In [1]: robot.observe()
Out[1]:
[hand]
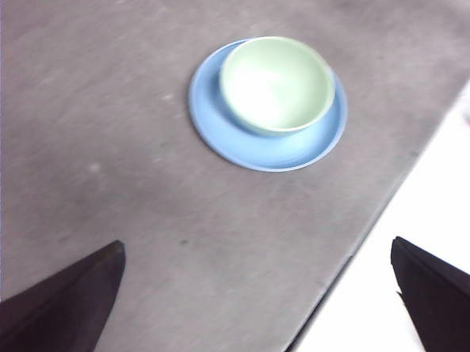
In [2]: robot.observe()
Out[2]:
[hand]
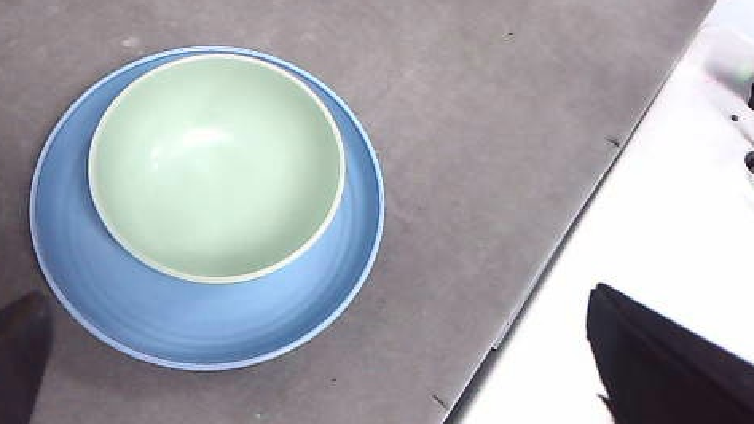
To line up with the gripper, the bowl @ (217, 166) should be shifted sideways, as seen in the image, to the right.
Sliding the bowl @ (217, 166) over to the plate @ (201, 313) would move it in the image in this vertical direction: down.
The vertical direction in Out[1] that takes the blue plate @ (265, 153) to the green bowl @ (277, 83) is up.
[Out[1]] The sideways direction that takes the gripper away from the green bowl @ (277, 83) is left.
